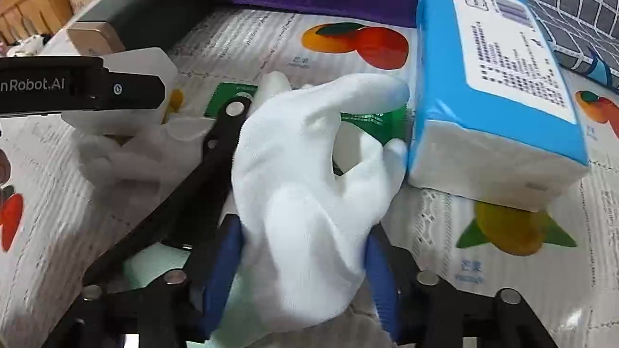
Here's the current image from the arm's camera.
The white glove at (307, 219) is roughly 64 mm across.
